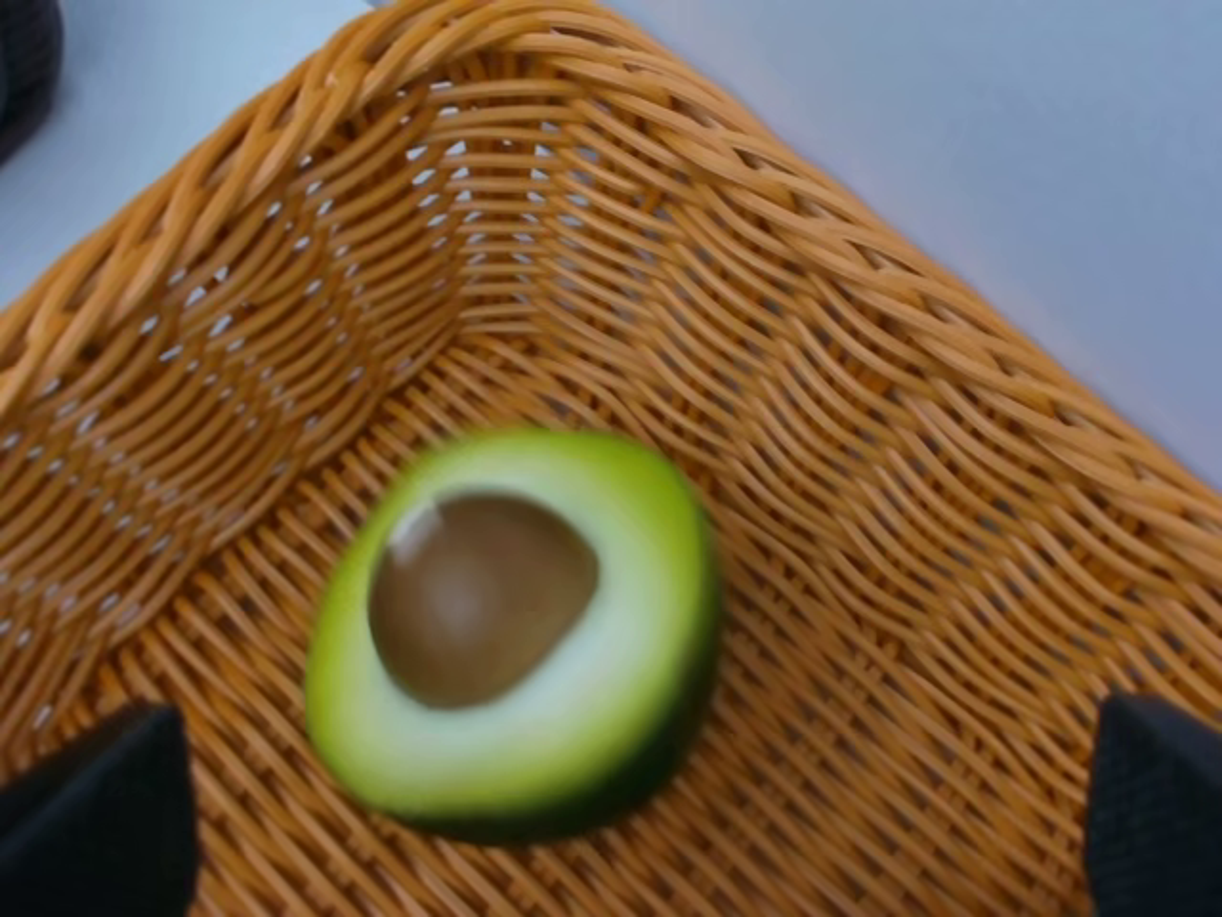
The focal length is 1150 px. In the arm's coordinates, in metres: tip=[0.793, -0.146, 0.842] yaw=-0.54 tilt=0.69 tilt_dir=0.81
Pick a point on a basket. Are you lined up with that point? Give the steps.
Basket: pixel (489, 218)
Where the gripper would land if lowered vertically: (596, 770)
Offset right in the image ~ -0.014 m
Offset up in the image ~ 0.098 m
Image right, in the arm's axes = (cos(yaw), sin(yaw)) = (cos(-0.54), sin(-0.54)) = (0.858, -0.514)
Image up, in the arm's axes = (-sin(yaw), cos(yaw)) = (0.514, 0.858)
Move = offset right * image right + offset up * image up = -0.014 * (0.858, -0.514) + 0.098 * (0.514, 0.858) = (0.038, 0.091) m
Goal = tip + move = (0.793, -0.146) + (0.038, 0.091) = (0.831, -0.055) m
Length of the move = sqrt(0.038**2 + 0.091**2) = 0.099 m
Lined up (within 0.02 m)? 0.099 >= 0.02, so no
